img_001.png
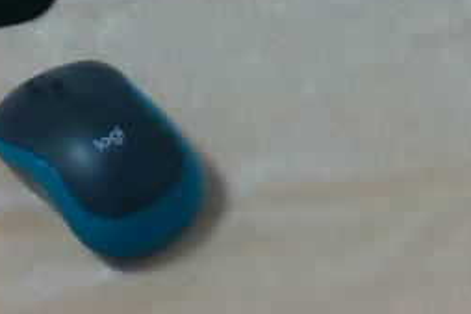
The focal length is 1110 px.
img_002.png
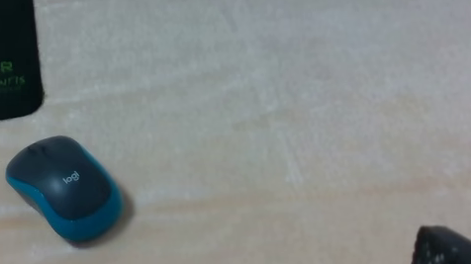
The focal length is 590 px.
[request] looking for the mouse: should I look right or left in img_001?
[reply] left
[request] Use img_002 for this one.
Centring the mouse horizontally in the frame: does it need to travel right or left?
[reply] right
